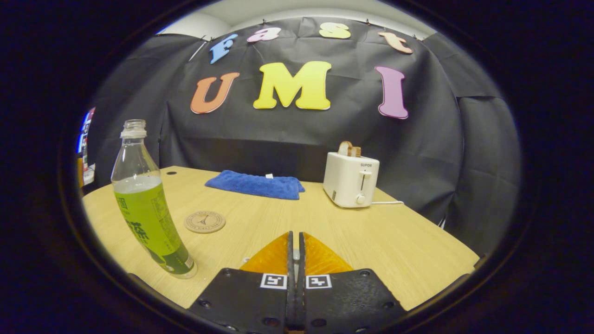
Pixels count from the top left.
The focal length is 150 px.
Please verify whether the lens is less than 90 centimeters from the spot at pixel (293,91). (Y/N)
Y.

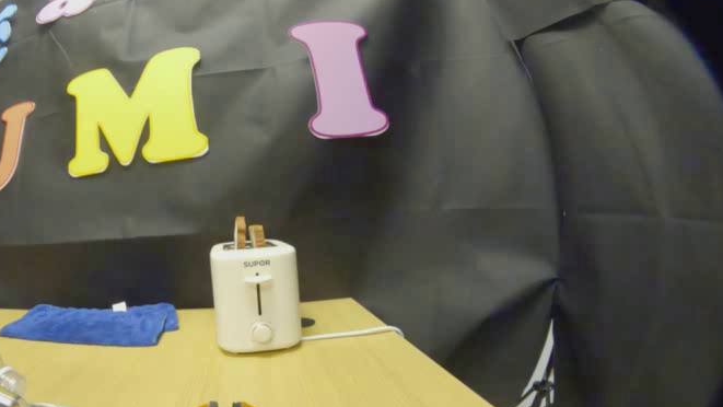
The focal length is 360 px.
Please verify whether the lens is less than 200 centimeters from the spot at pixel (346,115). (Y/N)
Y.

